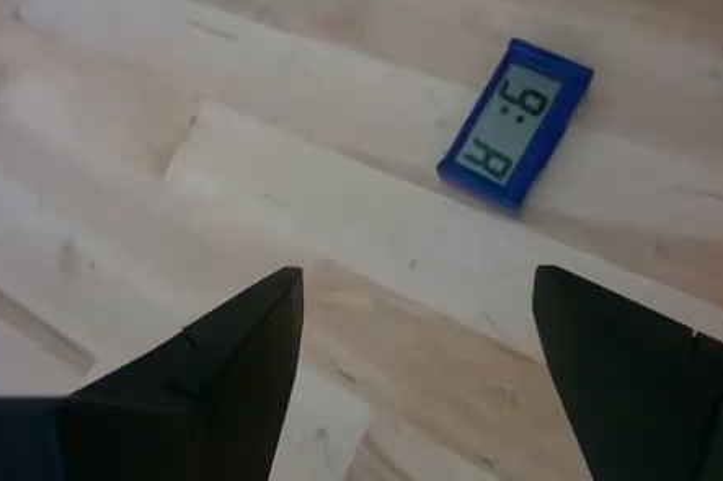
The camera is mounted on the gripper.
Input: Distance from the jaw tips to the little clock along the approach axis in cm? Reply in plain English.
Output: Close to 10.0 cm.
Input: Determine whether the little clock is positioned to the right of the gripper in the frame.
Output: Yes.
